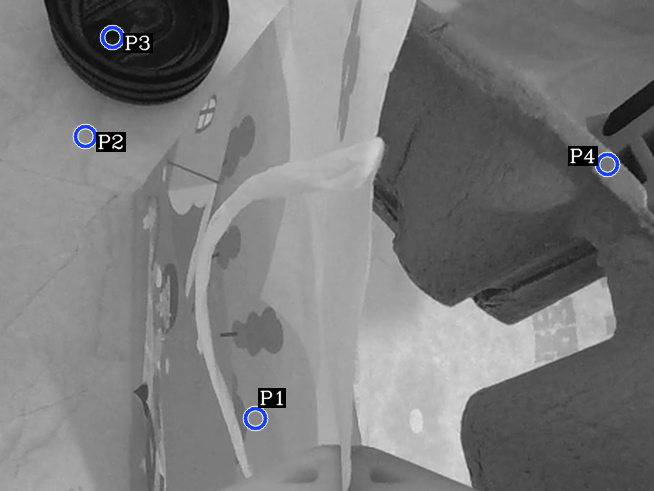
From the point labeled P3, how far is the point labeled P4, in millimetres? Looks like 275 millimetres.
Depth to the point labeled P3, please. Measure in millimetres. Maybe 298 millimetres.
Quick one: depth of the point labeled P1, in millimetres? It's roughly 147 millimetres from the lens.
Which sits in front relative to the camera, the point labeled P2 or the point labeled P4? Pretty sure it's the point labeled P4.
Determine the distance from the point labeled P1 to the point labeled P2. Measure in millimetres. About 226 millimetres.
